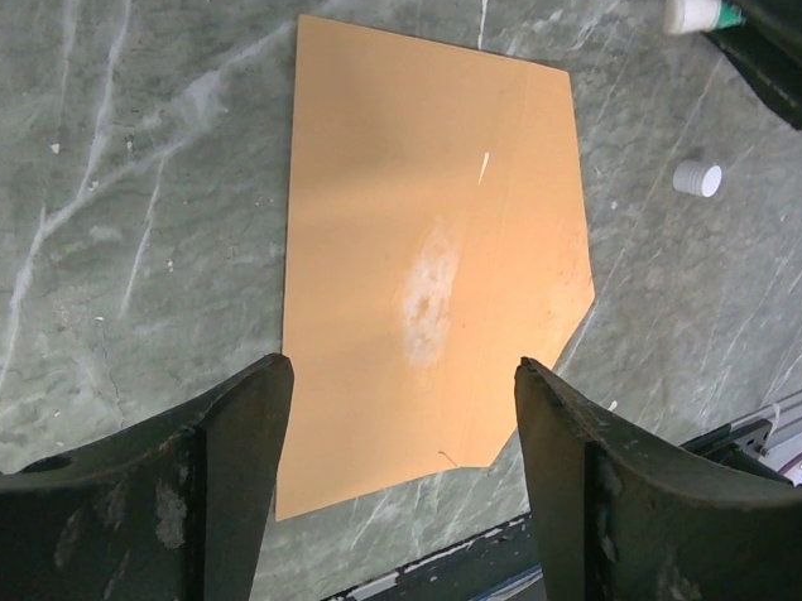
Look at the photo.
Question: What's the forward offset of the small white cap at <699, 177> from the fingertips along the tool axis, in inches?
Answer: 7.4

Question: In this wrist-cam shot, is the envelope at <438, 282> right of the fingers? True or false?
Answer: True.

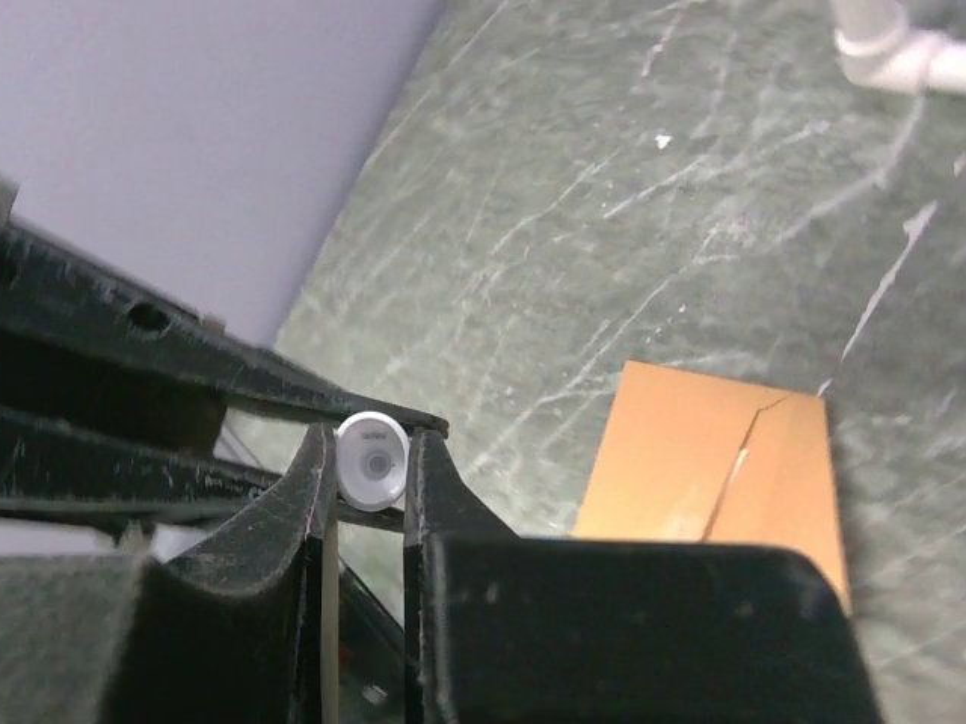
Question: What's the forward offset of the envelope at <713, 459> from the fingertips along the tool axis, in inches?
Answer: 5.3

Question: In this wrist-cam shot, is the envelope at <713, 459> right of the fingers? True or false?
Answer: True.

